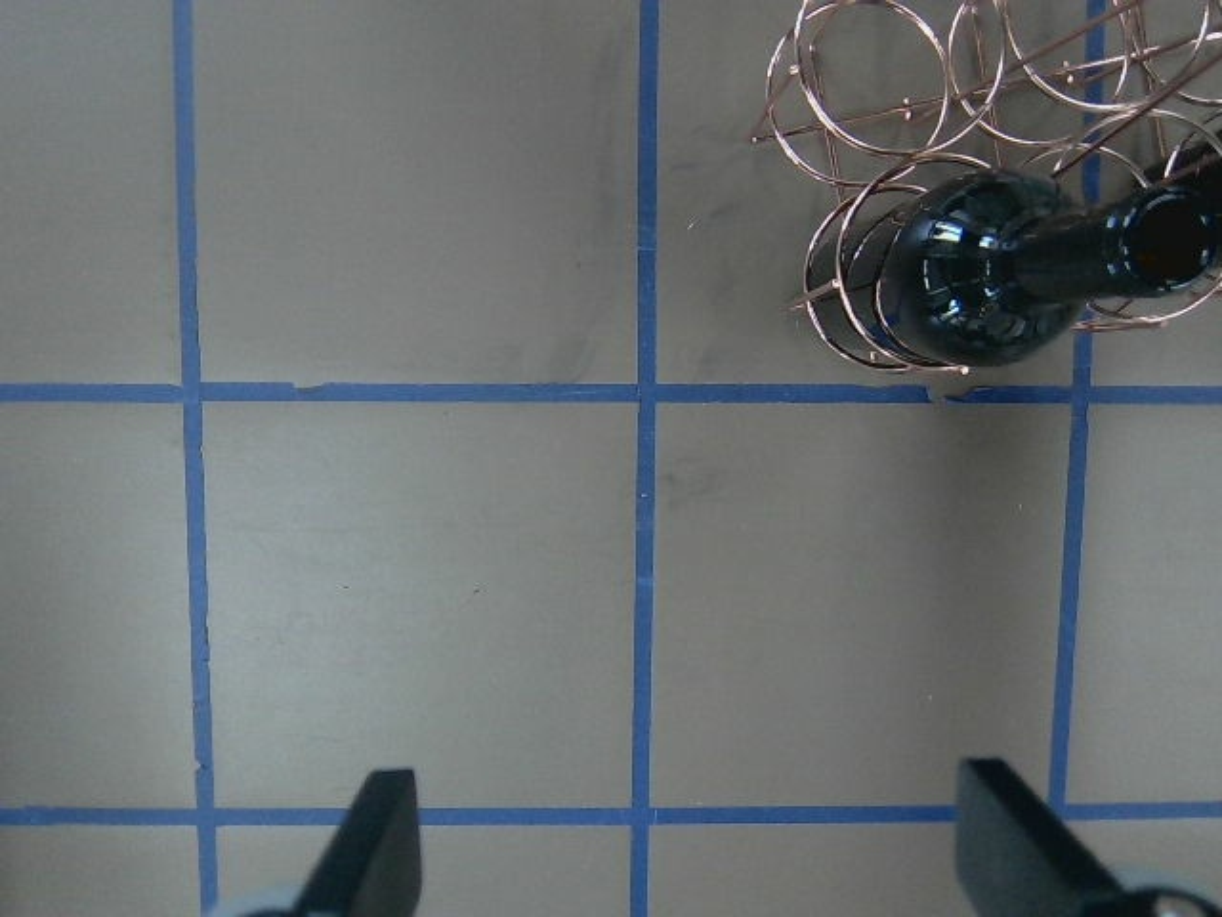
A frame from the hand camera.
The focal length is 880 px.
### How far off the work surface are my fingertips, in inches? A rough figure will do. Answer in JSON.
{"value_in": 13}

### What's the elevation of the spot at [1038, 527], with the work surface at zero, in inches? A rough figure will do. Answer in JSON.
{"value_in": 0}

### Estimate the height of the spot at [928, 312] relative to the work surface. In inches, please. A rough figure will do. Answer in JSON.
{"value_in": 6}

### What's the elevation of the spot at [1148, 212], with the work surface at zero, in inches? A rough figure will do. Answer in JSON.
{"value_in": 10}

